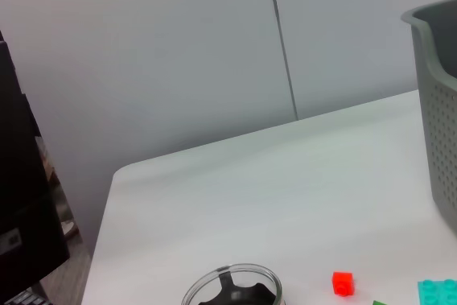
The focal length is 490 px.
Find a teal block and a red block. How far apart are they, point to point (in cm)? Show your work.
Teal block: pixel (437, 294), depth ≈ 37.6 cm
Red block: pixel (342, 280), depth ≈ 40.2 cm
Offset in the image plane ≈ 6.8 cm
Depth offset = 40.2 − 37.6 = 2.6 cm
Total distance = √(offset in the image plane² + depth offset²) = √(6.8² + 2.6²) = 7.3 cm
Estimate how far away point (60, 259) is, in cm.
76.1
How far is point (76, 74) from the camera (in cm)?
74.2
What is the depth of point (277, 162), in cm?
66.3
